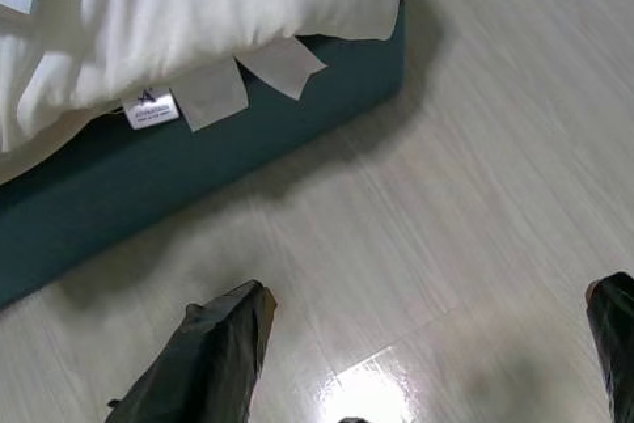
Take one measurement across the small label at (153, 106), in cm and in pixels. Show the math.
Actual size ≈ 3.9 cm
Edge pixels: (125, 115), (173, 100)
Size in the image = √((173 − 125)² + (115 − 100)²) = 50 px
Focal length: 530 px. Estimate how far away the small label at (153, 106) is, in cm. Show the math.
Depth = focal length × actual size ÷ size in the image = 530 × 3.9 ÷ 50 = 41.3 cm
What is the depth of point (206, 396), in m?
0.072
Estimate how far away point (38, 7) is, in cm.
32.6
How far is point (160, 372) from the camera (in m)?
0.074
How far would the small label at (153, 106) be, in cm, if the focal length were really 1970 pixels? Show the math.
Depth = focal length × actual size ÷ size in the image = 1970 × 3.9 ÷ 50 = 153.7 cm
